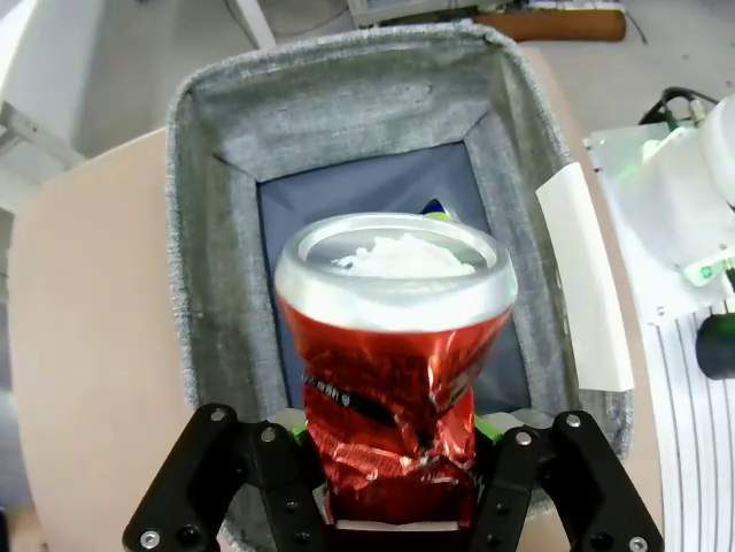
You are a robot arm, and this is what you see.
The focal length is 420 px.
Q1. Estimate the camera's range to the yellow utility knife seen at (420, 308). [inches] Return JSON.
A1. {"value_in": null}

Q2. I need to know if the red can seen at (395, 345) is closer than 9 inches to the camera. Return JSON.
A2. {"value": true}

